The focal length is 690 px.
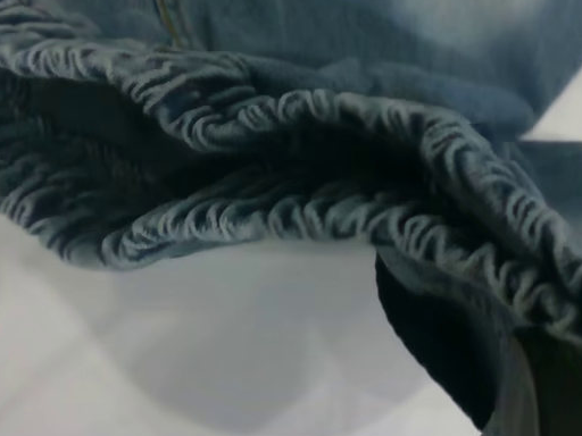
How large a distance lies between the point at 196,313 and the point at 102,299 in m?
0.04

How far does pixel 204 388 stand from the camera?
0.31 meters

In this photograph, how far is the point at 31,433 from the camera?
0.850 ft

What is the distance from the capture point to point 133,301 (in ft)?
0.92

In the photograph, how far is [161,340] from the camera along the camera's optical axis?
29.0 centimetres

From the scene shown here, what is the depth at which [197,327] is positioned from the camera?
0.30 metres

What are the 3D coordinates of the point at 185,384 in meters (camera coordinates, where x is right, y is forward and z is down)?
(-0.045, 0.300, 0.071)

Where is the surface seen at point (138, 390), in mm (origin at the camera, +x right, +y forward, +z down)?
(-62, 287, 70)

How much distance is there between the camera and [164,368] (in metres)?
0.29

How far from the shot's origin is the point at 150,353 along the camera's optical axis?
28.8cm

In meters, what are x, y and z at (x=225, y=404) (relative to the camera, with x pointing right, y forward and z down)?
(-0.029, 0.314, 0.084)

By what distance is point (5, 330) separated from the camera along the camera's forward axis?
25.0 cm

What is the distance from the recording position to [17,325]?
0.25 meters
